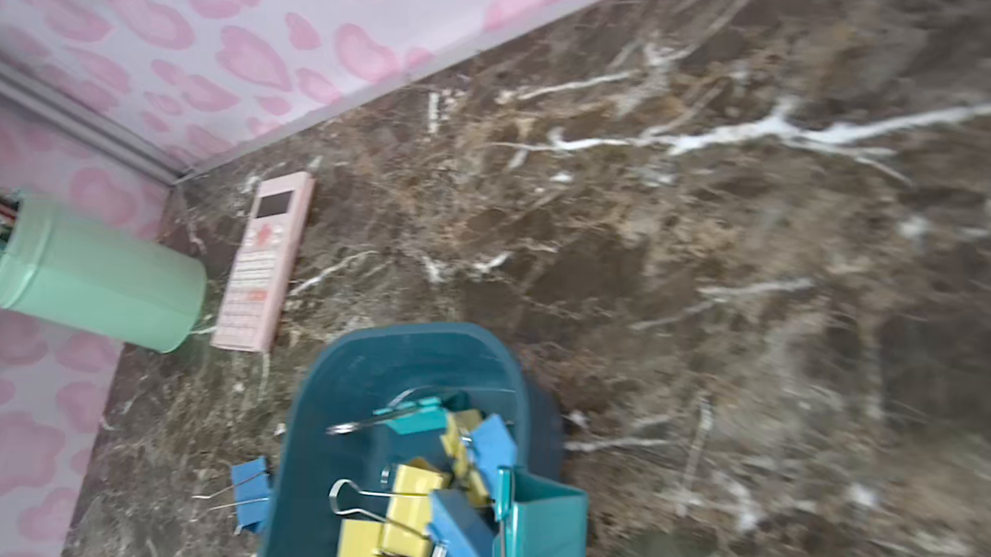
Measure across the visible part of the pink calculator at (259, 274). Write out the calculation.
True size ≈ 16.4 cm
Edge pixels: (238, 350), (289, 174)
Apparent size = √((289 - 238)² + (350 - 174)²) = 183 px
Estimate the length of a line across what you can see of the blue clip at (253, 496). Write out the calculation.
True size ≈ 5.2 cm
Edge pixels: (248, 462), (258, 529)
Apparent size = √((258 - 248)² + (529 - 462)²) = 68 px
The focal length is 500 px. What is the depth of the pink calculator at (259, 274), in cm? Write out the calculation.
Depth = focal length × true size / apparent size = 500 × 16.4 / 183 = 44.8 cm
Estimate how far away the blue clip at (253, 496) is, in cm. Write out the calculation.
Depth = focal length × true size / apparent size = 500 × 5.2 / 68 = 38.2 cm
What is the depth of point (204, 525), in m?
0.43
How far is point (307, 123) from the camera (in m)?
0.52
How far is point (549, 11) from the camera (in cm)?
36.4
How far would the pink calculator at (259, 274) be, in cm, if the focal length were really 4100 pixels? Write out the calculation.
Depth = focal length × true size / apparent size = 4100 × 16.4 / 183 = 367.4 cm
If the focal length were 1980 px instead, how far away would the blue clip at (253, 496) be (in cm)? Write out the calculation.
Depth = focal length × true size / apparent size = 1980 × 5.2 / 68 = 151.4 cm
